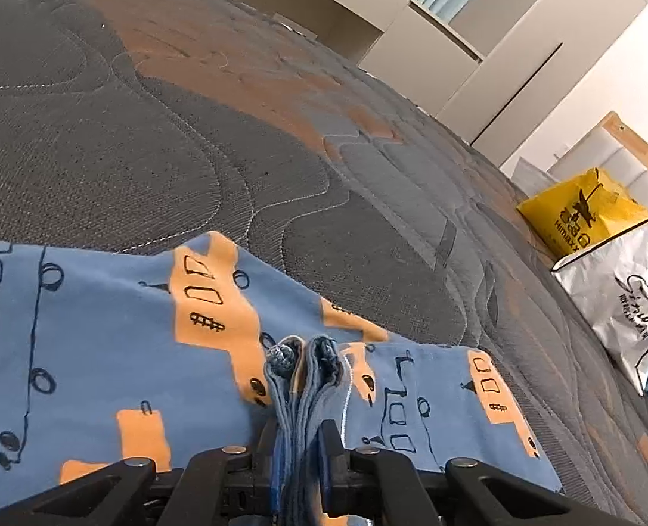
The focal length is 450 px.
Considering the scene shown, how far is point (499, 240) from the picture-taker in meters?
0.712

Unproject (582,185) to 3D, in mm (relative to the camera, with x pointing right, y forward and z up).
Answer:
(606, 917, 201)

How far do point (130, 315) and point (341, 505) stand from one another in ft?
0.346

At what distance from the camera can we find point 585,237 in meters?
0.926

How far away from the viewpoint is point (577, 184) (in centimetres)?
93.2

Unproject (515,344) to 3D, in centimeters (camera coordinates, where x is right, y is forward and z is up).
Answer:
(19.7, 42.1, -7.8)

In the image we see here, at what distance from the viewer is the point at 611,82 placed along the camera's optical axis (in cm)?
178.0

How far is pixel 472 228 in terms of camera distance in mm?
655

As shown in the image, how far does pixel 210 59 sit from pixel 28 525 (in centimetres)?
53.9

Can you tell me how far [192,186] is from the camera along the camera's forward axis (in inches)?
10.78

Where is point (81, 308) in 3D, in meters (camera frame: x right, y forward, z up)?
(-0.087, 0.143, -0.014)

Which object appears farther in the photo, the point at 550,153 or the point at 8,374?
the point at 550,153

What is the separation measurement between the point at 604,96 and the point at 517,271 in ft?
5.988

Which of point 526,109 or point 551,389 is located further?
point 526,109

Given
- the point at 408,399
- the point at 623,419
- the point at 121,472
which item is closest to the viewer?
the point at 121,472

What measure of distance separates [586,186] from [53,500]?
1.098 metres

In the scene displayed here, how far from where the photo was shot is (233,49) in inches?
23.58

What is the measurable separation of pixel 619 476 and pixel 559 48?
6.847 feet

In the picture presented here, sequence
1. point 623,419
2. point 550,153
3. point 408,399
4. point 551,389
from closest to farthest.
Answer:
point 408,399
point 551,389
point 623,419
point 550,153

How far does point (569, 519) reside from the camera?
0.061m

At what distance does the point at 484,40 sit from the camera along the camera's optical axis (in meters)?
1.831

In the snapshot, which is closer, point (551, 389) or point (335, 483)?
point (335, 483)

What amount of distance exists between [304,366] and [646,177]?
69.70 inches
